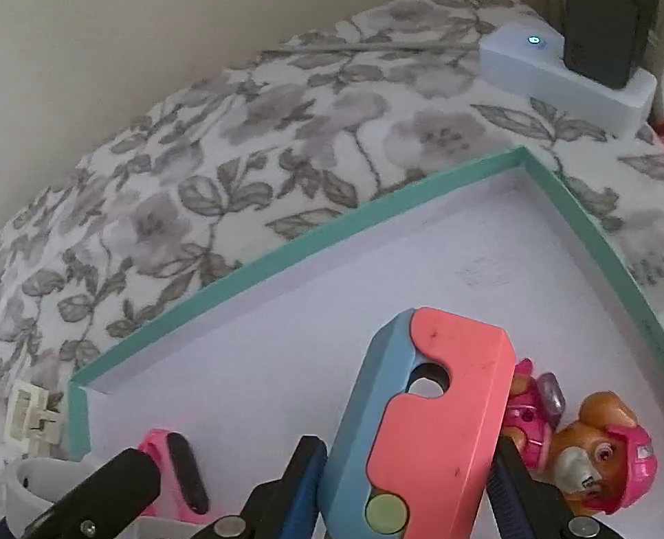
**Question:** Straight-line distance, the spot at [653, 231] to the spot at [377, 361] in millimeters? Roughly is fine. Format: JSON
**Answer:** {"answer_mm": 169}

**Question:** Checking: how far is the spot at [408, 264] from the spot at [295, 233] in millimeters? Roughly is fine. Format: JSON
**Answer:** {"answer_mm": 75}

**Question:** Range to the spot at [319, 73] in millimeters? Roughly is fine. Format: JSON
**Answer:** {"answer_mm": 330}

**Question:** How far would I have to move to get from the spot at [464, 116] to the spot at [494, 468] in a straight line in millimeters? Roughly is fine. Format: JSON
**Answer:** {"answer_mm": 220}

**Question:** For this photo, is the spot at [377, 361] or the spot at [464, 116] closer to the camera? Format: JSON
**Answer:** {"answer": "spot at [377, 361]"}

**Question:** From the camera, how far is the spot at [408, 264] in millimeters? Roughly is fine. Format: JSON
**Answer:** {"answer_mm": 207}

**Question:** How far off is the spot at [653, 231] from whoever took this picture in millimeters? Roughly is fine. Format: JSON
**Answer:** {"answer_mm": 171}

